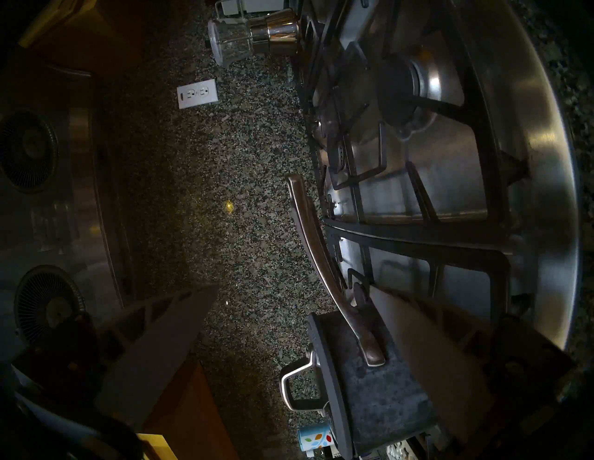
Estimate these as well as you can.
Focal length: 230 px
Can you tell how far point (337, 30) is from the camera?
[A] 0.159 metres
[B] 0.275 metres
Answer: B
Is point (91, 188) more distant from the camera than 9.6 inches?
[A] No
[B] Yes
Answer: B
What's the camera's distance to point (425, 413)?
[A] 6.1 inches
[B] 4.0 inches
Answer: A
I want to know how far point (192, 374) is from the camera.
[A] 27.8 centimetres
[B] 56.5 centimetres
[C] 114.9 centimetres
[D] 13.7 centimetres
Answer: B
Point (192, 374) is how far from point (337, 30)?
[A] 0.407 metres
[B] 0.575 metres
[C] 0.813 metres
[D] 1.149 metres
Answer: C
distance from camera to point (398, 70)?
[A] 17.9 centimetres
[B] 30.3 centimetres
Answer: A
